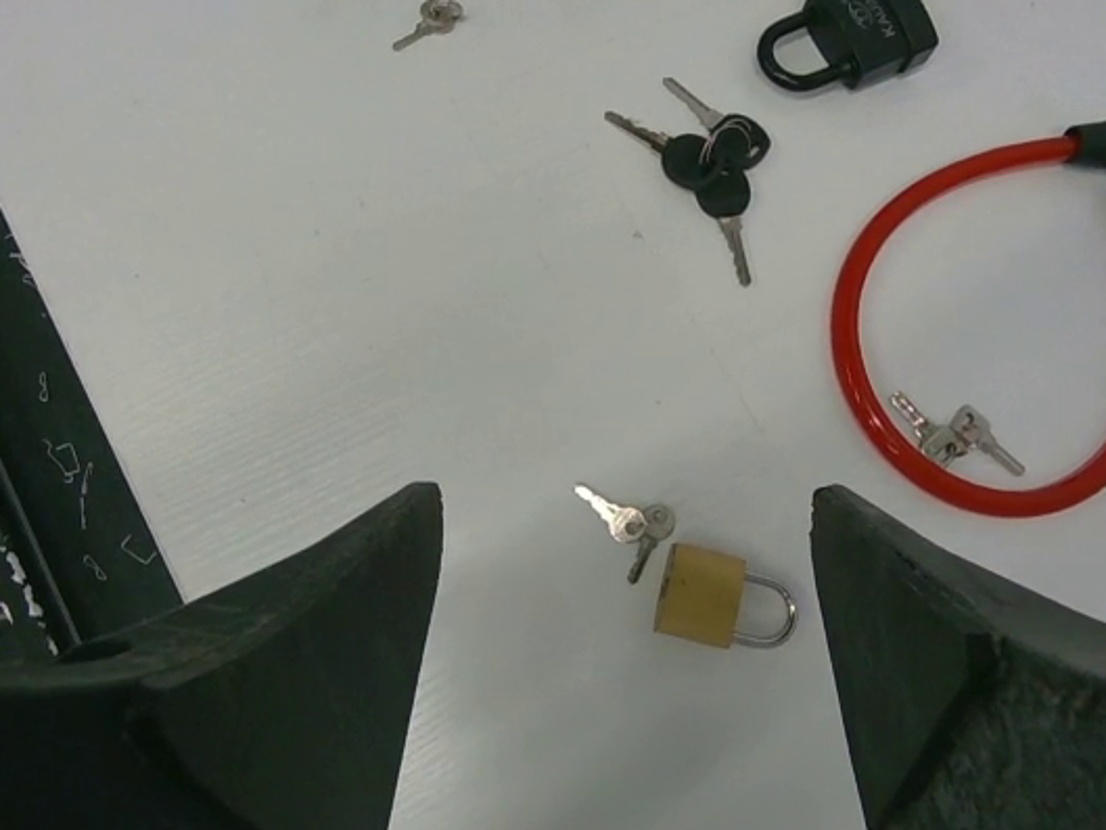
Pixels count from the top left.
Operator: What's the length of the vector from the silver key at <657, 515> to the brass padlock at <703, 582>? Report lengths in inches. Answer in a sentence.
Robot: The distance from the silver key at <657, 515> to the brass padlock at <703, 582> is 1.4 in.
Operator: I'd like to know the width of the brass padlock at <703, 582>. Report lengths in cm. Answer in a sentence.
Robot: The brass padlock at <703, 582> is roughly 3.7 cm across.
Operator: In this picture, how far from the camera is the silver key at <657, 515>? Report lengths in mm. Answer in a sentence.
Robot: The silver key at <657, 515> is at a depth of 345 mm.
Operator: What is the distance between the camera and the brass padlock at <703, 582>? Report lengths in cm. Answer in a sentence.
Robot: From the viewpoint of this photo, the brass padlock at <703, 582> is 33.0 cm away.
